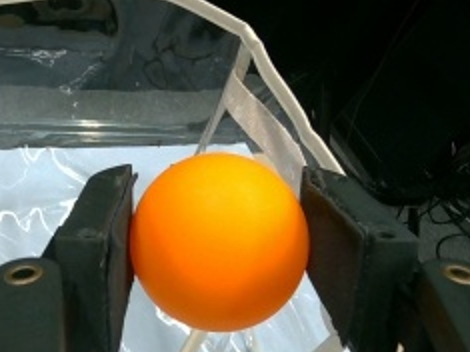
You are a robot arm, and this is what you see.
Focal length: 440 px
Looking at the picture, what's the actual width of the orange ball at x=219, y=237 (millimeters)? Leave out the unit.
36
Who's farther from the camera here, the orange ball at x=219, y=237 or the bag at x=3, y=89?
bag
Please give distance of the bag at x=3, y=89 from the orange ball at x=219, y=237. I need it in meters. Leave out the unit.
0.29
